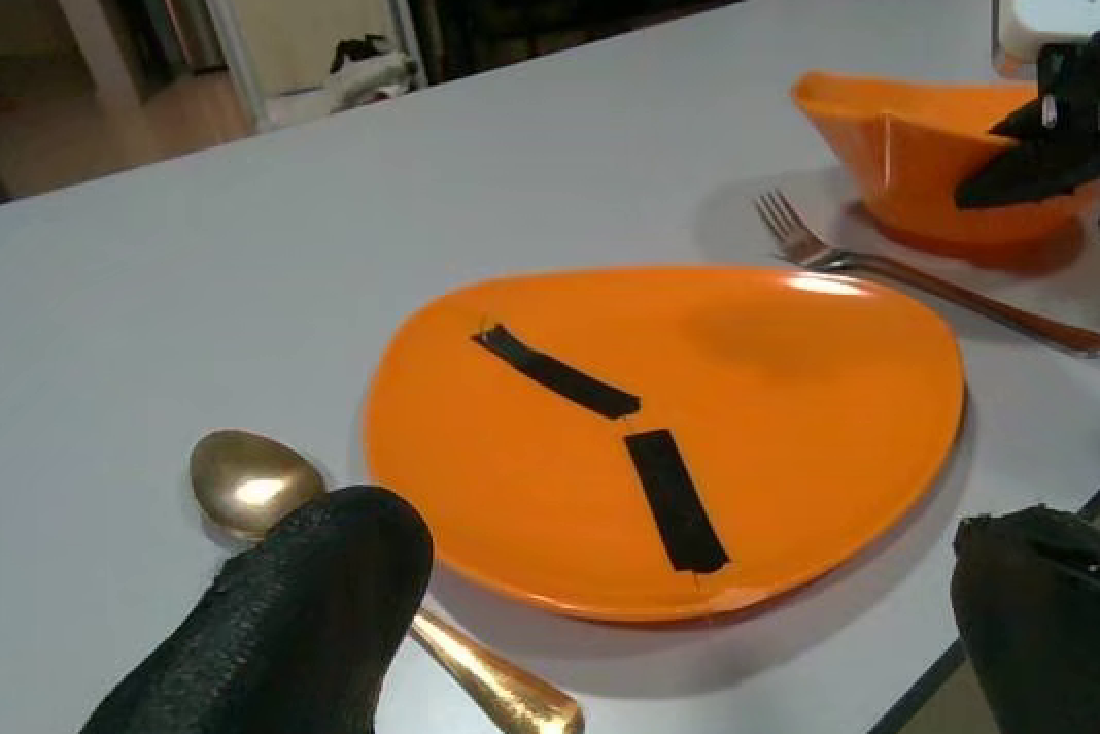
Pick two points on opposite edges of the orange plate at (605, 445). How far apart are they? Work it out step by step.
Real size ~ 20.7 cm
Opposite edges: (365, 445), (950, 445)
Size in pixels = 950 - 365 = 585 px
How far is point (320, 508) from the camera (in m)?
0.087
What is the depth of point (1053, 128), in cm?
31.2
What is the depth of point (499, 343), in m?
0.367
